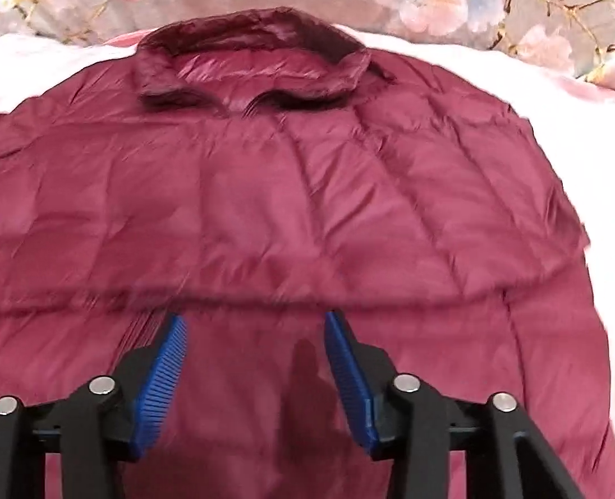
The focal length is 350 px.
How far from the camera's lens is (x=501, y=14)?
35.5 cm

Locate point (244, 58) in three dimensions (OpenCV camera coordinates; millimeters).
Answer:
(-58, -194, 309)

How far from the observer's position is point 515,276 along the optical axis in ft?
0.53

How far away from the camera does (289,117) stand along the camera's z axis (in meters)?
0.24

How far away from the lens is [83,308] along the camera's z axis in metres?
0.13

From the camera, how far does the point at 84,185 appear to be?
0.19 m

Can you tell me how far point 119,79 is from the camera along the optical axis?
28.6 centimetres

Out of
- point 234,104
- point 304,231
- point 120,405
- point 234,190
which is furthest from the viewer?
point 234,104

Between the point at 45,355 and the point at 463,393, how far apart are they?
173mm

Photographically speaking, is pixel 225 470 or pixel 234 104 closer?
pixel 225 470

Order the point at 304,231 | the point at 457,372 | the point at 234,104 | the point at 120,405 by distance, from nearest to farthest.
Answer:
the point at 120,405, the point at 457,372, the point at 304,231, the point at 234,104

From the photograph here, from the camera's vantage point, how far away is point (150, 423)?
0.07 metres

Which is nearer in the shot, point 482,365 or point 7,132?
point 482,365

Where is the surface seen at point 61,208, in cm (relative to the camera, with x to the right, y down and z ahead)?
(-15.2, -2.4, 17.4)

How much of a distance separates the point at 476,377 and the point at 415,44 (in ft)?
1.52

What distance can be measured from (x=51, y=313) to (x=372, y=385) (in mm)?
140

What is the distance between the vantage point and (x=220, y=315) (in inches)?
5.39

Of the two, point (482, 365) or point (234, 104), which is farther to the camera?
point (234, 104)

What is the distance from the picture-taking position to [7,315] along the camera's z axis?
119 mm

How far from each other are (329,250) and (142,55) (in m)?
0.28

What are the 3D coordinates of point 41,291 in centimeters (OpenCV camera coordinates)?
(-12.8, 2.4, 13.1)

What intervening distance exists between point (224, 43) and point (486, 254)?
32.3 centimetres

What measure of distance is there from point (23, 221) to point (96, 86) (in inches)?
7.73
